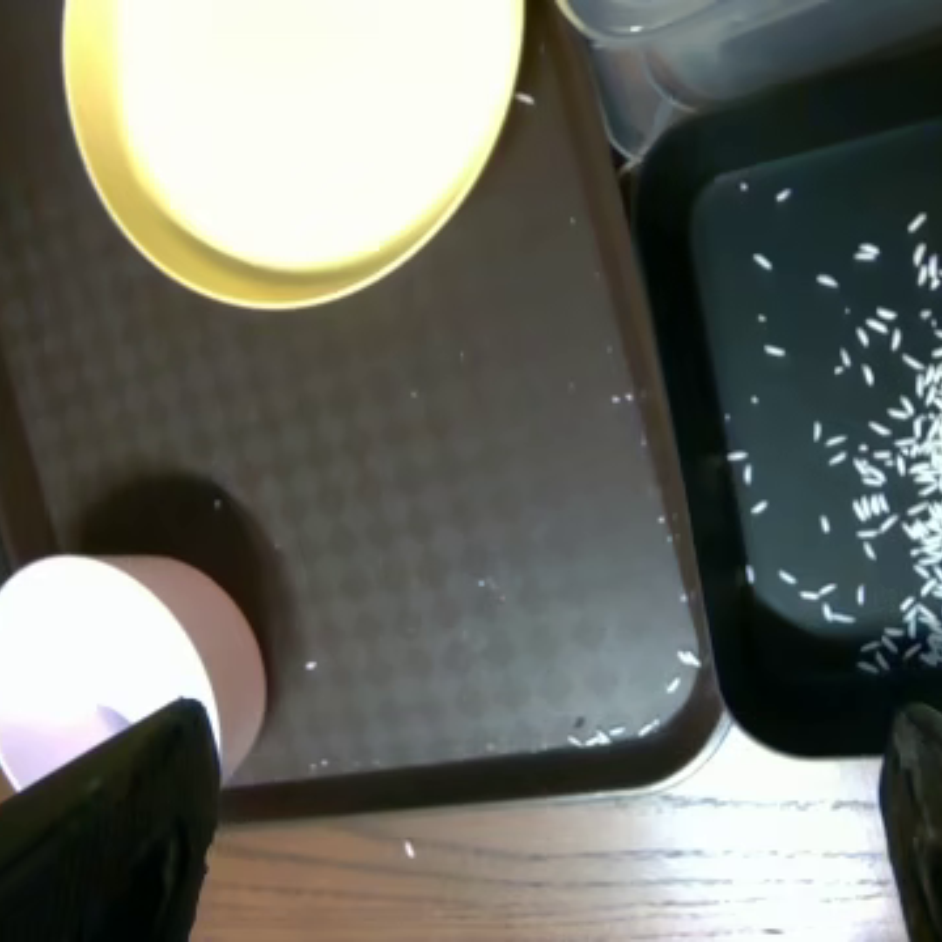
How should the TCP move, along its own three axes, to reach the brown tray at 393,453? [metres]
left by 0.056 m / down by 0.057 m / forward by 0.219 m
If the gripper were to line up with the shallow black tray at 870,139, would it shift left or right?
right
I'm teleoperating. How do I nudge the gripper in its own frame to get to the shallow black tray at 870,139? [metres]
right by 0.097 m / up by 0.055 m / forward by 0.199 m
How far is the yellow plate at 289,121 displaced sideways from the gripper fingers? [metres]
left by 0.094 m
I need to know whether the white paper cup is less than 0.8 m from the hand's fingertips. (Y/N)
Y
